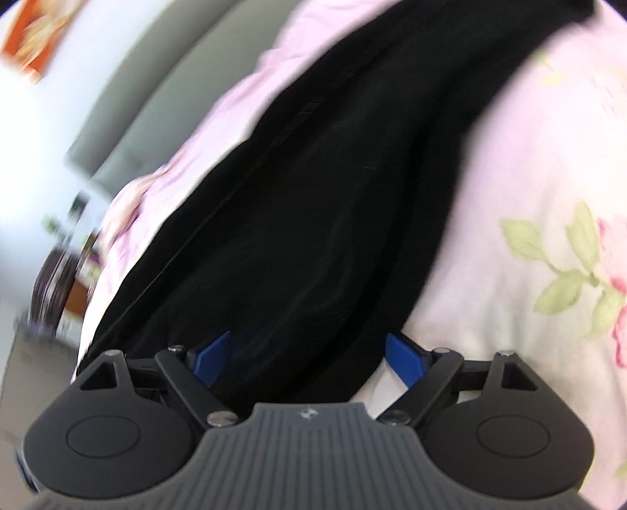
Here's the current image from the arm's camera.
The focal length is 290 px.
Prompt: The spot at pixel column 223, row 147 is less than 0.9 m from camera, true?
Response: yep

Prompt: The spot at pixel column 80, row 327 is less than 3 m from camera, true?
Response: yep

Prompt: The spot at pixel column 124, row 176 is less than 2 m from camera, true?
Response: yep

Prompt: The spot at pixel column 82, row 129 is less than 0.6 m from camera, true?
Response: nope

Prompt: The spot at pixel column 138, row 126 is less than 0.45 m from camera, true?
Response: nope

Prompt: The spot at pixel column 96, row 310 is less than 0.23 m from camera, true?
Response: nope

